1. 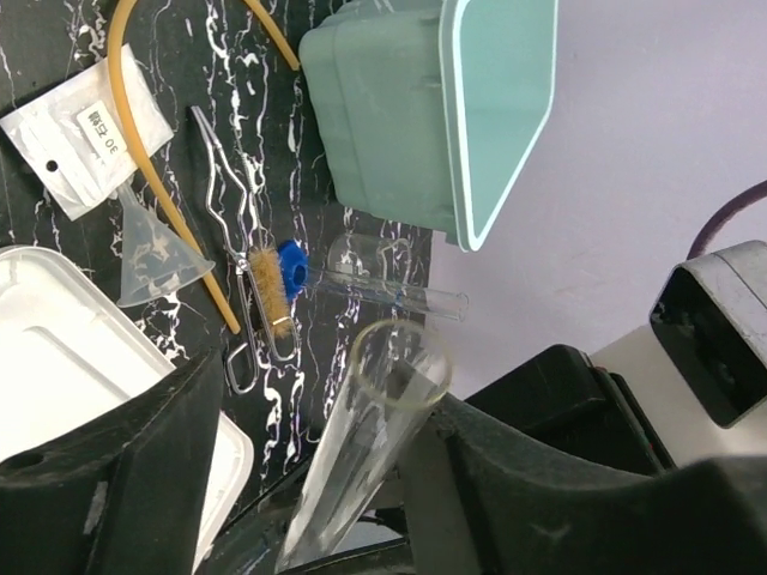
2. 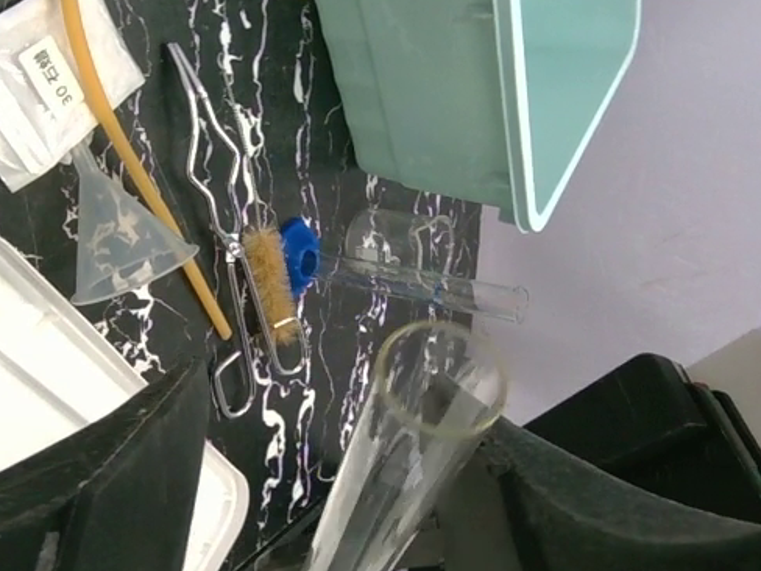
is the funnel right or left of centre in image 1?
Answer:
left
